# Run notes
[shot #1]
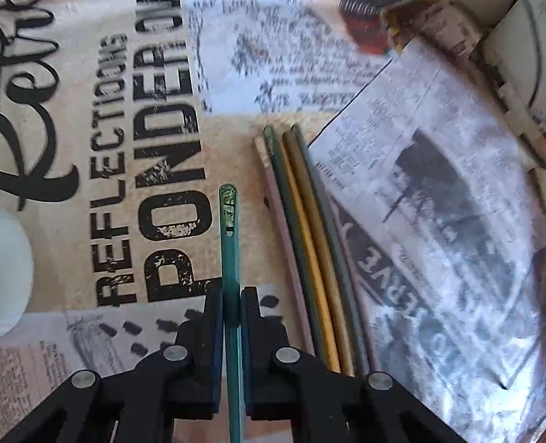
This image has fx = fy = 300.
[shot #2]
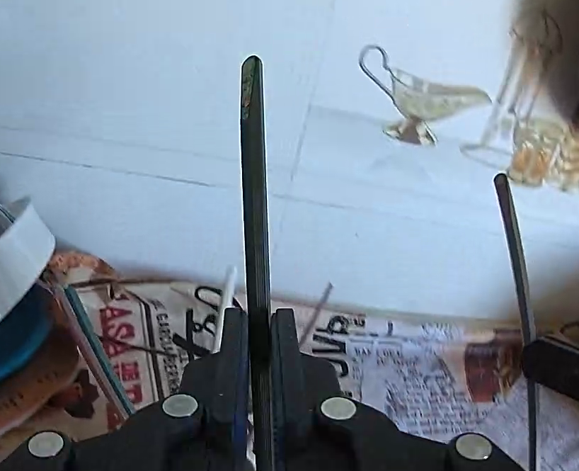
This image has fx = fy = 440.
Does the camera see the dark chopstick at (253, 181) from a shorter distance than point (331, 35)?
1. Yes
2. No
1
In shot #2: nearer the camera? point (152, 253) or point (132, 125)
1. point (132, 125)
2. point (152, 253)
1
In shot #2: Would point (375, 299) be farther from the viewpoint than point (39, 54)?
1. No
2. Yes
2
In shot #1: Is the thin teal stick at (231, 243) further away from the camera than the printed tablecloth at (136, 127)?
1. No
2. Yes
1
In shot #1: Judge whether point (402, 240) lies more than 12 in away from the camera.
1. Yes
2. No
2
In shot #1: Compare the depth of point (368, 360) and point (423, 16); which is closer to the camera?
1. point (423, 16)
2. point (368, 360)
2
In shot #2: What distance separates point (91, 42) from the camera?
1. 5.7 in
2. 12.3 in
2
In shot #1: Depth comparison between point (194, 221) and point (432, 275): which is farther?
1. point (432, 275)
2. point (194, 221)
1
